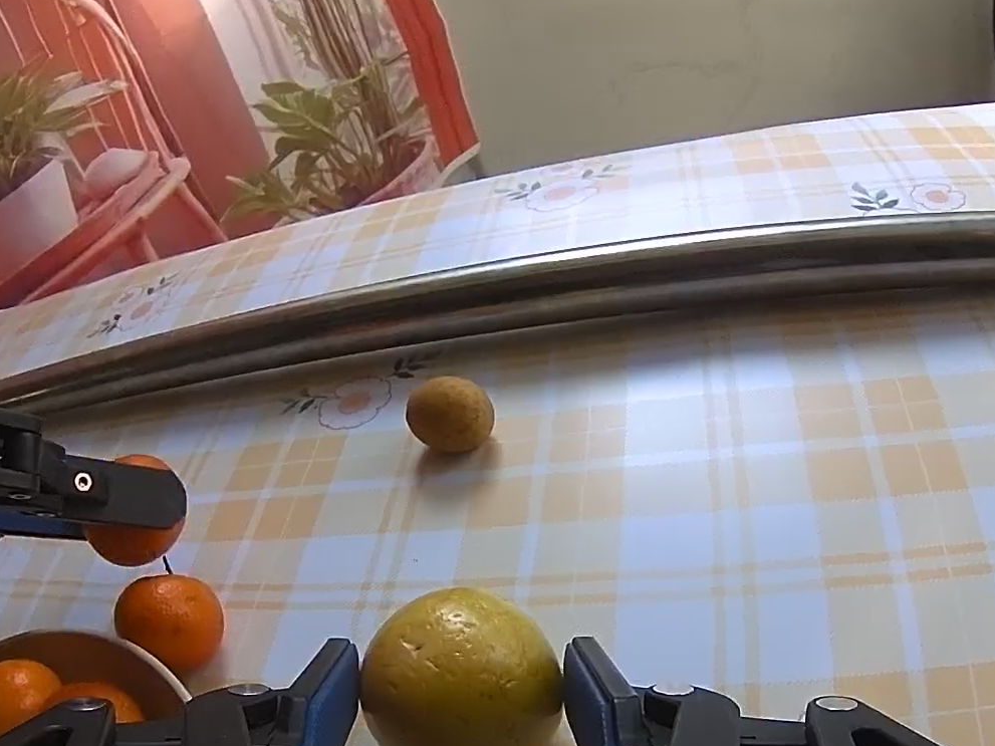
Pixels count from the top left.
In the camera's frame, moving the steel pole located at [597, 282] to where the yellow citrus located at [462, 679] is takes 2 inches to the left, 4 inches down and 5 inches back.
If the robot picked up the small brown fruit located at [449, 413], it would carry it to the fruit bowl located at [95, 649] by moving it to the left in the frame.
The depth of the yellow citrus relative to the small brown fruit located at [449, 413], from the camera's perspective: closer.
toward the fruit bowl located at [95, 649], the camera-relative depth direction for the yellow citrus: farther
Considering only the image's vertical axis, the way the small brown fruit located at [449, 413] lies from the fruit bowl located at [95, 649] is up.
